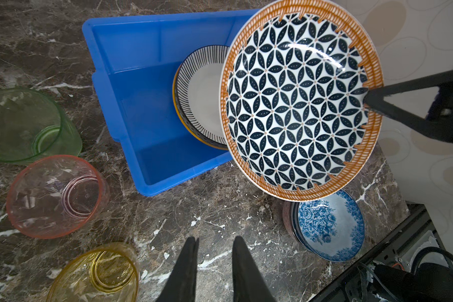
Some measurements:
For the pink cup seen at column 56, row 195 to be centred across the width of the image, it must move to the right.
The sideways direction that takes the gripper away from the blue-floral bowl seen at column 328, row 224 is left.
